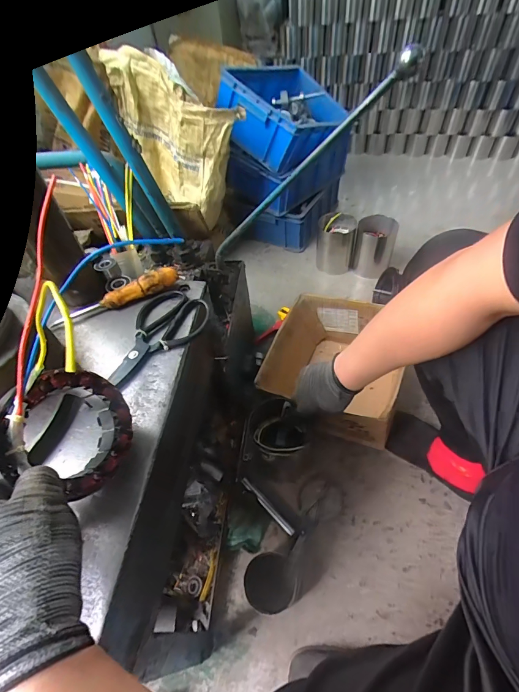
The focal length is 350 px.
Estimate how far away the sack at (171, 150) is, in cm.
96.8
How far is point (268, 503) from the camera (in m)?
0.730
